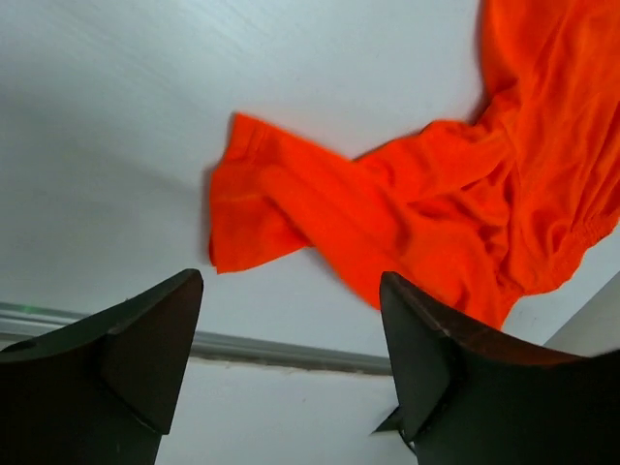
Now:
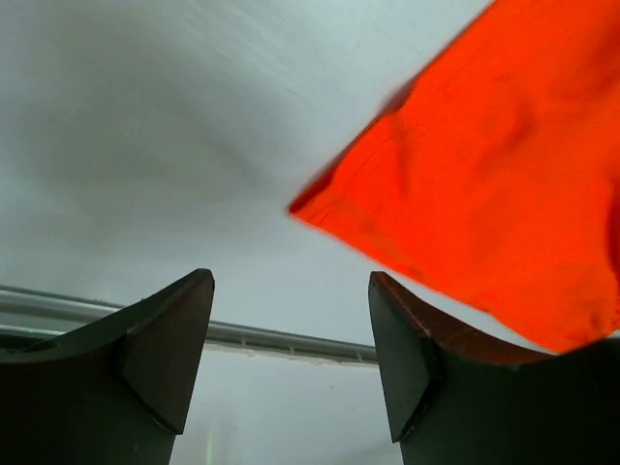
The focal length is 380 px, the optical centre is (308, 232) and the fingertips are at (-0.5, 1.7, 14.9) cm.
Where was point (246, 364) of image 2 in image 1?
[223, 378]
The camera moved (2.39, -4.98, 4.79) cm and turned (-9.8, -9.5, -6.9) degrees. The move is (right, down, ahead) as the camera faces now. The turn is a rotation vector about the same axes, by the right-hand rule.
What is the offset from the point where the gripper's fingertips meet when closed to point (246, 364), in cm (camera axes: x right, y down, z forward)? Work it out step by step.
In image 1: (223, 378)
Lens distortion: small
With the camera's turn undone = (223, 378) rotated by (9.8, 9.5, 6.9) degrees = (278, 298)
Disparity in y = 298 - 364 = -66 px
Pixels from centre = 298 - 232 = 66 px
Depth = (focal length · move down - pixels from centre · move ahead) / disparity = (380 · (-4.98) - 66 · 4.79) / (-66) = (-1892.4 - 316.14) / (-66) = -2208.54 / (-66) = 33.5 cm
Right of the camera ≈ -5.5 cm
Down from the camera ≈ 11.8 cm
Offset = (right, down, depth) - fingertips = (-5.5, 11.8, 33.5) - (-0.5, 1.7, 14.9) = (-5.0, 10.1, 18.6) cm
Would closing now pinch that exact spot? no
